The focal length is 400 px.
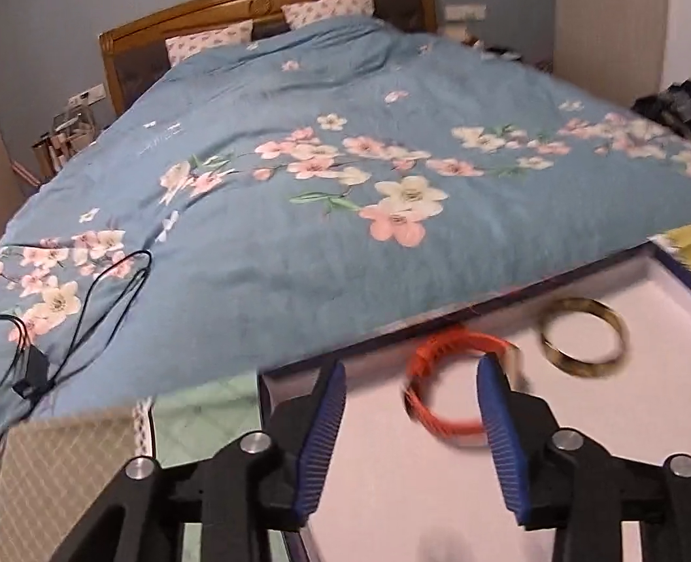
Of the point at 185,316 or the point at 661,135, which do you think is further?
the point at 661,135

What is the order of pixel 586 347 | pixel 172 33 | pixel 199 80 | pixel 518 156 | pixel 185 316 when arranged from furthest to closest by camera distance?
pixel 172 33, pixel 199 80, pixel 518 156, pixel 185 316, pixel 586 347

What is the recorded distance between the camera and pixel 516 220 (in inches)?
17.80

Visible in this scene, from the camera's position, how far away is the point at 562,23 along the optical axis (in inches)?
73.73

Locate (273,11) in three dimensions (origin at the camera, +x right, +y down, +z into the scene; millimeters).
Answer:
(-415, -1324, 1668)

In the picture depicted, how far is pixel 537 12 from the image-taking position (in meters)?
1.888

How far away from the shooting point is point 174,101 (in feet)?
4.244

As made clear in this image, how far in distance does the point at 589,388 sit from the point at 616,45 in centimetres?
226.8

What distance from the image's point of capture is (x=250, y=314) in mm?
391

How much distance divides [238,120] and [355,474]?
2.629ft

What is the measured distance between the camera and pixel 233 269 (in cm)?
42.6

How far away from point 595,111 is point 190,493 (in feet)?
3.509

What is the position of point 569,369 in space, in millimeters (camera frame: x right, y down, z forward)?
(131, 55, 209)

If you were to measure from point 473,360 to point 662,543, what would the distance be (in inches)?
7.45

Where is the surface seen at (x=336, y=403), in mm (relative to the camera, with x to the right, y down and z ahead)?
(-3, 33, 107)

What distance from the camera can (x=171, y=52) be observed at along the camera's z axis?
5.296 ft

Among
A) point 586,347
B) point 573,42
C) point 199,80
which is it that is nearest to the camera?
point 586,347

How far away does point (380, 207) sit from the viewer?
1.593ft

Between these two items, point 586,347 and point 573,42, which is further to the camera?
point 573,42

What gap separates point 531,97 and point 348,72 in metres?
0.695

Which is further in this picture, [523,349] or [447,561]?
[523,349]

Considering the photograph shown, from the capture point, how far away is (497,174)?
0.576 metres

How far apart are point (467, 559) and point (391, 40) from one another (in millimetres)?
1781
